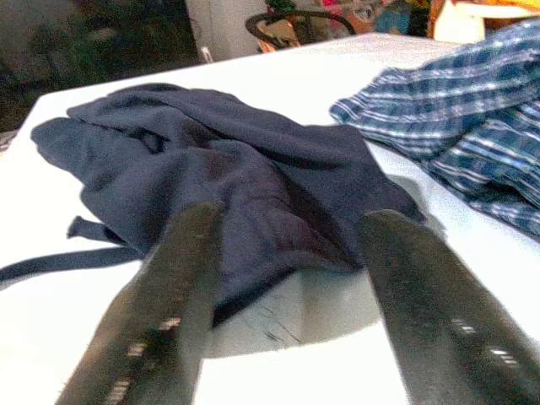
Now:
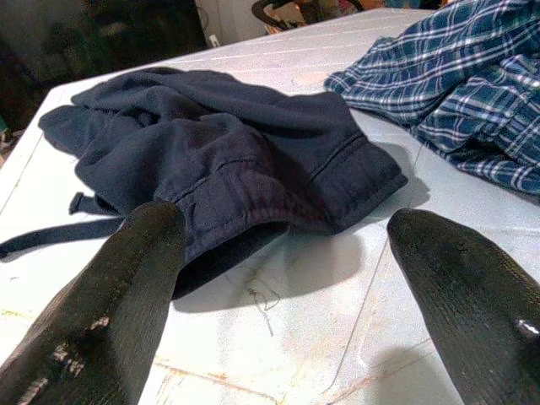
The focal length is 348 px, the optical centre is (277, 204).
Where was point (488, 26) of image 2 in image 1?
[514, 74]
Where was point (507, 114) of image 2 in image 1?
[531, 161]
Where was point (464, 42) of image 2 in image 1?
[487, 87]
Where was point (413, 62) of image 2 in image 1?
[430, 100]
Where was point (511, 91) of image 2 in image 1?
[536, 139]
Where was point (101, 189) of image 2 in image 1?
[108, 218]
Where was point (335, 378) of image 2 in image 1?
out of view
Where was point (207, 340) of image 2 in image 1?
[230, 392]
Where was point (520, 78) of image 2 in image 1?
out of view
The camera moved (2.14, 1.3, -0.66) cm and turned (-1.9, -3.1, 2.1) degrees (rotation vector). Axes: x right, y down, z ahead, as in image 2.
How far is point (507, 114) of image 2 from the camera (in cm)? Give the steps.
In image 1: (531, 161)
Lens distortion: small
Without the rotation = (531, 161) rotated by (1.9, 3.1, -2.1) degrees = (560, 137)
Disparity in x = 560 − 507 = 53 px
Pixels from centre = 560 − 277 = 283 px
Depth = (focal length × move right − pixels from centre × move ahead) ÷ disparity = (348 × 2.14 − 283 × (-0.66)) ÷ 53 = (744.72 − (-186.78)) ÷ 53 = 931.5 ÷ 53 = 17.6 cm
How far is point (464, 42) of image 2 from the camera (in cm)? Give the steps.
In image 1: (487, 87)
Lens distortion: small
Without the rotation = (487, 87) rotated by (1.9, 3.1, -2.1) degrees = (512, 61)
Disparity in x = 512 − 464 = 48 px
Pixels from centre = 512 − 277 = 235 px
Depth = (focal length × move right − pixels from centre × move ahead) ÷ disparity = (348 × 2.14 − 235 × (-0.66)) ÷ 48 = (744.72 − (-155.1)) ÷ 48 = 899.82 ÷ 48 = 18.7 cm
